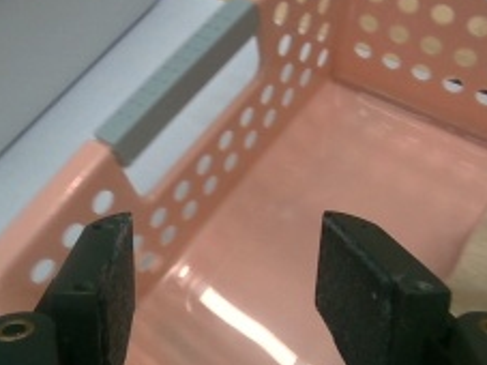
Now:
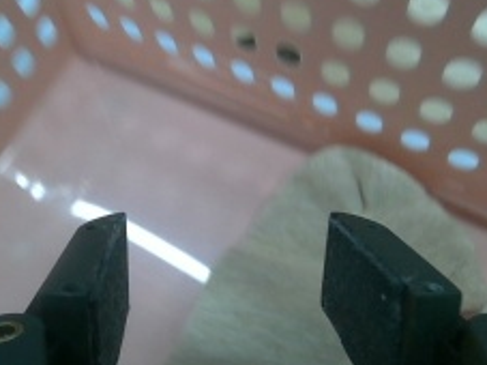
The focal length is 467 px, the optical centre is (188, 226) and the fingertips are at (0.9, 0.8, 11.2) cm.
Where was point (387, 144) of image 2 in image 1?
out of view
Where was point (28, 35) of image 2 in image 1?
[314, 59]
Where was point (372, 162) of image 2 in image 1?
out of view
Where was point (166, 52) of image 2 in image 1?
[404, 76]
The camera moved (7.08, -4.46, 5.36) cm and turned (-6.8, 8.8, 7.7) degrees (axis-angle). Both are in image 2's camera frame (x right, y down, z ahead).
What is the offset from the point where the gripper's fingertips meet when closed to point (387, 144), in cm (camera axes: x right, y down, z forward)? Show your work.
Match in image 1: out of view, so can't triangulate
Estimated depth: about 15.3 cm
Right of the camera = (x - centre x) * depth / focal length = (387 - 188) * 15.3 / 467 = 6.5 cm
Down from the camera = (y - centre y) * depth / focal length = (144 - 226) * 15.3 / 467 = -2.7 cm
Offset = (right, down, depth) - fingertips = (6.5, -2.7, 15.3) - (0.9, 0.8, 11.2) = (5.6, -3.5, 4.1) cm
Between the fingers? no
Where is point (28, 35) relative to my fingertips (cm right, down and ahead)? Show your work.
Match in image 1: (314, 59)
Lens distortion: small
Without the rotation = (314, 59) rotated by (6.8, -8.8, -7.7) degrees = (217, -12)
Disparity in x = 217 - 28 = 189 px
Pixels from centre = 217 - 188 = 29 px
Depth = (focal length * move right - pixels from centre * move ahead) / disparity = (467 * 7.08 - 29 * 5.36) / 189 = (3306.36 - 155.44) / 189 = 3150.92 / 189 = 16.7 cm
Right of the camera = (x - centre x) * depth / focal length = (28 - 188) * 16.7 / 467 = -5.7 cm
Down from the camera = (y - centre y) * depth / focal length = (35 - 226) * 16.7 / 467 = -6.8 cm
Offset = (right, down, depth) - fingertips = (-5.7, -6.8, 16.7) - (0.9, 0.8, 11.2) = (-6.6, -7.6, 5.5) cm
Between the fingers? no
